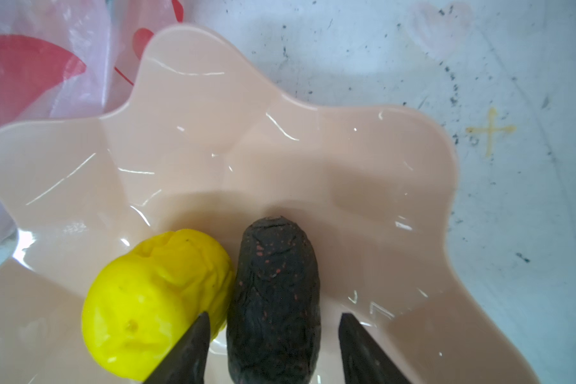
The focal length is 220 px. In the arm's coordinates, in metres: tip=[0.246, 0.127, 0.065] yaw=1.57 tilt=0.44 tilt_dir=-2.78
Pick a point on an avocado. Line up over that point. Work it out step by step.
Avocado: at (273, 266)
Spot straight below the gripper: (272, 326)
Error right in the picture ≈ -0.001 m
Error up in the picture ≈ 0.024 m
Picture right, in the arm's axes = (cos(yaw), sin(yaw)) = (cos(1.57), sin(1.57)) = (0.001, 1.000)
Picture up, in the arm's axes = (-sin(yaw), cos(yaw)) = (-1.000, 0.001)
Move = error right · picture right + error up · picture up = -0.001 · (0.001, 1.000) + 0.024 · (-1.000, 0.001) = (-0.024, -0.001) m
Goal = tip + move = (0.246, 0.127) + (-0.024, -0.001) = (0.222, 0.126) m
Distance to move = √((-0.024)² + (-0.001)²) = 0.024 m
Lined up before moving (within 0.02 m)? 0.024 ≥ 0.02, so no
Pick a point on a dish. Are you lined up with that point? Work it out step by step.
Dish: at (207, 133)
Spot straight below the gripper: (272, 326)
Error right in the picture ≈ -0.037 m
Error up in the picture ≈ 0.083 m
Picture right, in the arm's axes = (cos(yaw), sin(yaw)) = (cos(1.57), sin(1.57)) = (0.001, 1.000)
Picture up, in the arm's axes = (-sin(yaw), cos(yaw)) = (-1.000, 0.001)
Move = error right · picture right + error up · picture up = -0.037 · (0.001, 1.000) + 0.083 · (-1.000, 0.001) = (-0.083, -0.037) m
Goal = tip + move = (0.246, 0.127) + (-0.083, -0.037) = (0.163, 0.090) m
Distance to move = √((-0.083)² + (-0.037)²) = 0.091 m
Lined up (within 0.02 m)? 0.091 ≥ 0.02, so no
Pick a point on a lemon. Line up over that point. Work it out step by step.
Lemon: at (153, 298)
Spot straight below the gripper: (272, 326)
Error right in the picture ≈ -0.047 m
Error up in the picture ≈ 0.016 m
Picture right, in the arm's axes = (cos(yaw), sin(yaw)) = (cos(1.57), sin(1.57)) = (0.001, 1.000)
Picture up, in the arm's axes = (-sin(yaw), cos(yaw)) = (-1.000, 0.001)
Move = error right · picture right + error up · picture up = -0.047 · (0.001, 1.000) + 0.016 · (-1.000, 0.001) = (-0.016, -0.047) m
Goal = tip + move = (0.246, 0.127) + (-0.016, -0.047) = (0.230, 0.080) m
Distance to move = √((-0.016)² + (-0.047)²) = 0.050 m
Lined up before moving (within 0.02 m)? 0.050 ≥ 0.02, so no
